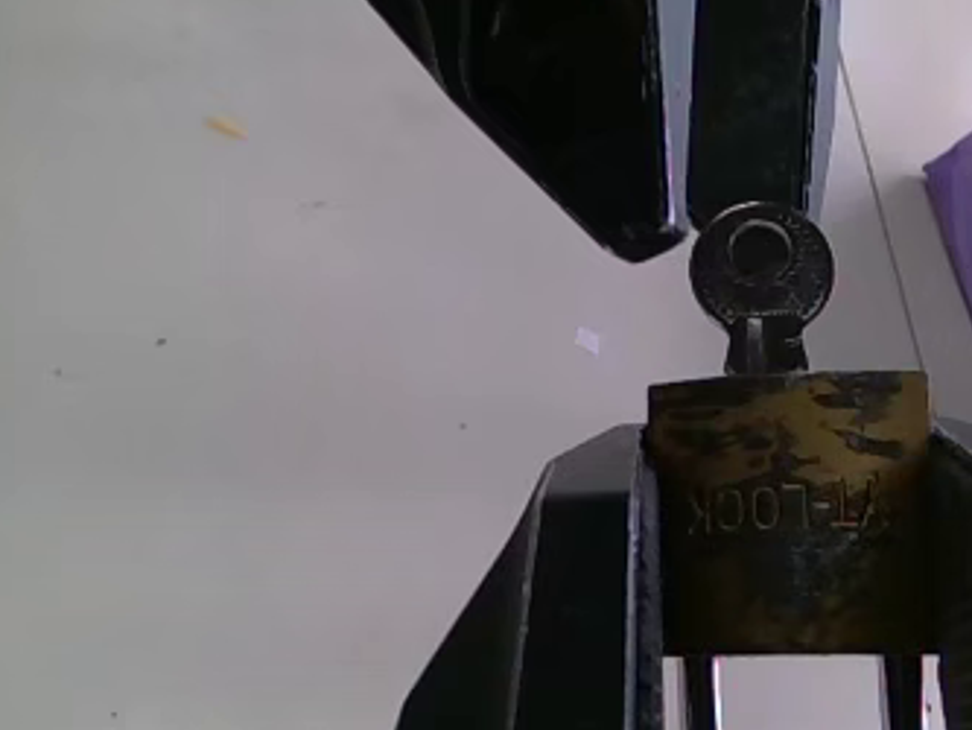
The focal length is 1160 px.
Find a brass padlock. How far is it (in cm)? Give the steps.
Pixel: (792, 474)
Edge pixels: (789, 375), (789, 652)
Size in the image = 652 − 375 = 277 px
True size ≈ 2.2 cm
Distance from the camera = focal length × true size ÷ size in the image = 1160 × 2.2 ÷ 277 = 9.2 cm
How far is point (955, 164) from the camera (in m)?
0.300
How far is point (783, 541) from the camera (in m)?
0.091
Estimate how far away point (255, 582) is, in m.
0.181
